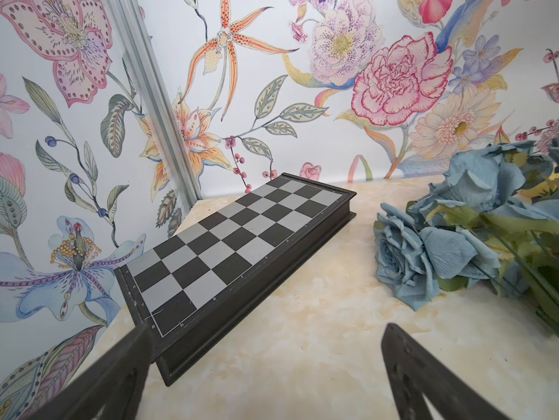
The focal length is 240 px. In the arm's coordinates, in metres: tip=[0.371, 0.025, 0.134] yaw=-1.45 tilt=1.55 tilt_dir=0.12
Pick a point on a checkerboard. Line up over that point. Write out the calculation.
Checkerboard: at (190, 274)
Going straight down, the gripper lands: below the image
Offset right in the image: about -0.105 m
Offset up in the image: about 0.144 m
Image right, in the arm's axes = (cos(yaw), sin(yaw)) = (cos(-1.45), sin(-1.45)) = (0.121, -0.993)
Image up, in the arm's axes = (-sin(yaw), cos(yaw)) = (0.993, 0.121)
Move = offset right * image right + offset up * image up = -0.105 * (0.121, -0.993) + 0.144 * (0.993, 0.121) = (0.130, 0.122) m
Target = tip + move = (0.371, 0.025) + (0.130, 0.122) = (0.501, 0.147) m
Length of the move = sqrt(0.130^2 + 0.122^2) = 0.178 m
Lined up to begin with (within 0.02 m)? 0.178 >= 0.02, so no
